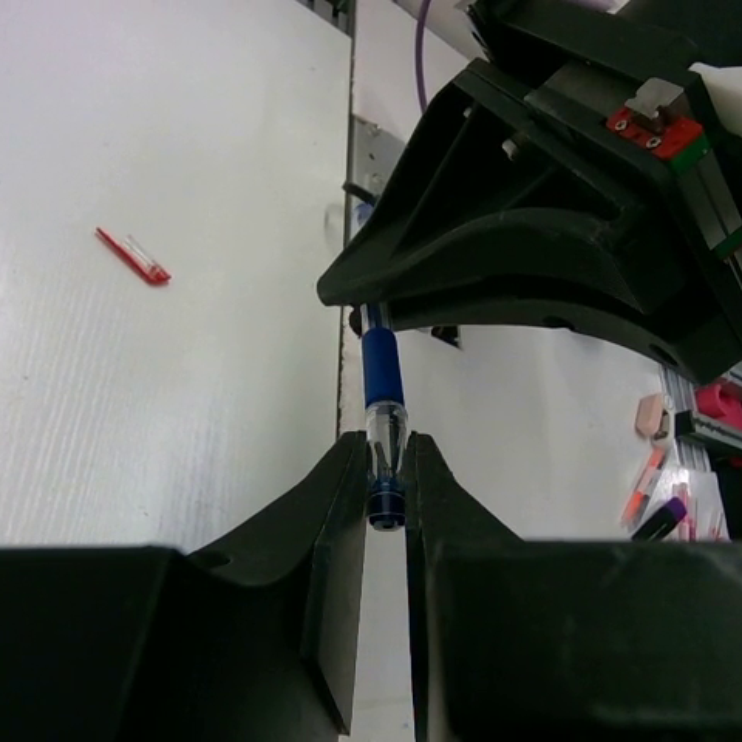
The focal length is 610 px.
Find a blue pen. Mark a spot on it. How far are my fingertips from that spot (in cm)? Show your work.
Where the fingertips would meet: at (383, 447), depth ≈ 14.9 cm
Blue pen: at (385, 416), depth ≈ 15.1 cm
Forward = object depth − fingertip depth = 15.1 − 14.9 = 0.2 cm
Right of the fingertips ≈ 0.0 cm
Down from the fingertips ≈ -0.7 cm
Total distance = √(forward² + right² + down²) = √(0.2² + 0.0² + (-0.7)²) = 0.7 cm
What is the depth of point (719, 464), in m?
0.87
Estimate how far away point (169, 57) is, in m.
0.45
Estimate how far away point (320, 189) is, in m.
0.51
